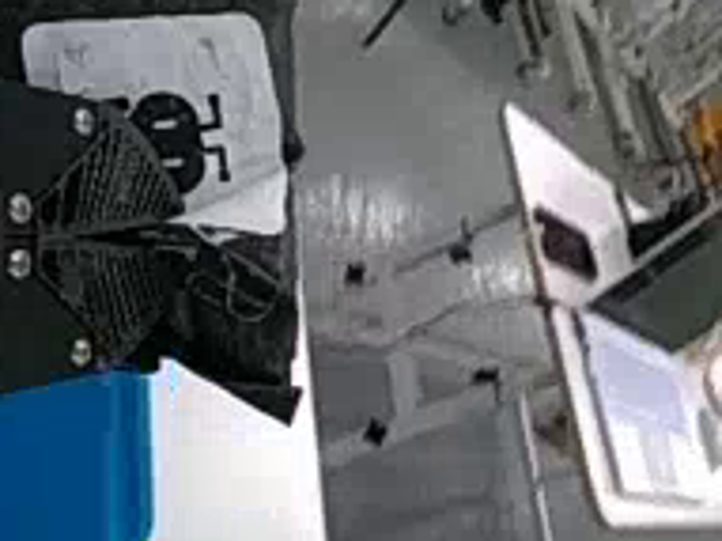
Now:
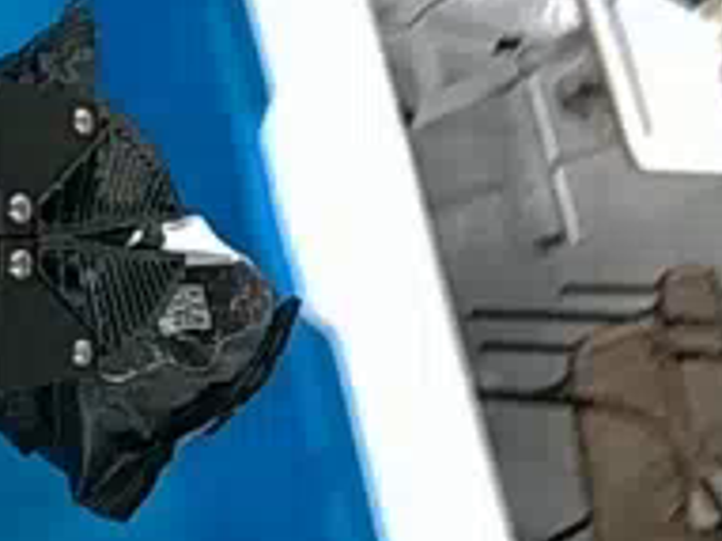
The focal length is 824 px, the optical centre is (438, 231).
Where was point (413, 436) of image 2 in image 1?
out of view
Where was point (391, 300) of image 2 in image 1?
out of view
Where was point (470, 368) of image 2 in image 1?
out of view
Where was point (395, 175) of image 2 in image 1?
out of view
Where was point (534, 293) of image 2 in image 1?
out of view
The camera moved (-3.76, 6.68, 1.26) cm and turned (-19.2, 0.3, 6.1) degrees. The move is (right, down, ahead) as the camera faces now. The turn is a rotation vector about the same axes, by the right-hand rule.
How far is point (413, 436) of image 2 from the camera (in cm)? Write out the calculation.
Match in image 1: out of view, so can't triangulate
Depth: about 43.0 cm
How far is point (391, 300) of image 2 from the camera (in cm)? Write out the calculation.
Match in image 1: out of view, so can't triangulate
Depth: about 44.4 cm
